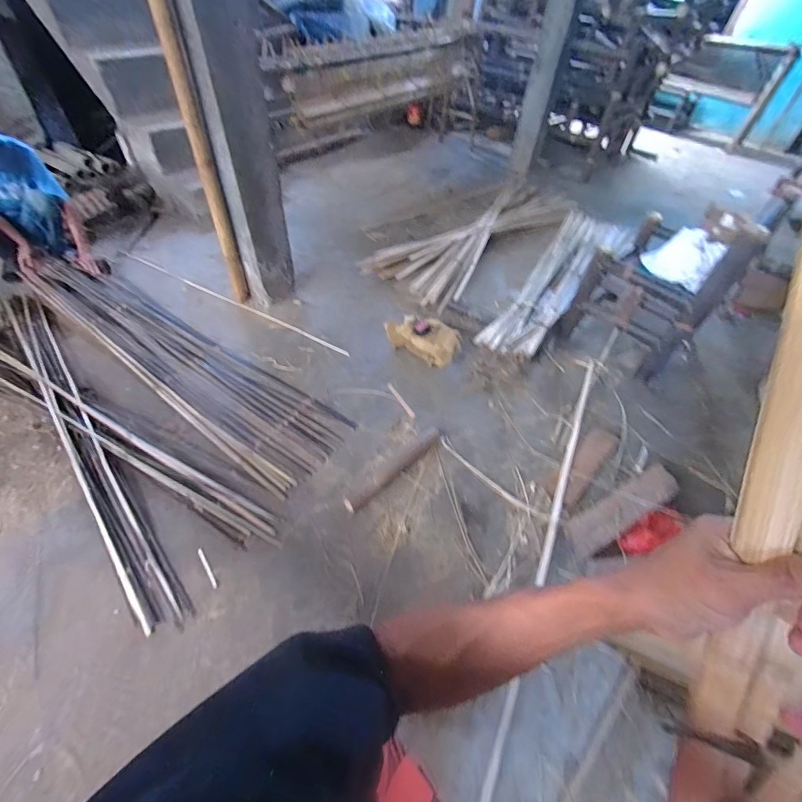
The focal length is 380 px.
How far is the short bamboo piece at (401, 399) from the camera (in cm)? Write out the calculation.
Edge pixels: (387, 383), (414, 419)
True size ≈ 20.3 cm
Size in pixels = √((414 − 387)² + (419 − 383)²) = 45 px
Depth = focal length × true size ÷ size in pixels = 380 × 20.3 ÷ 45 = 171.4 cm
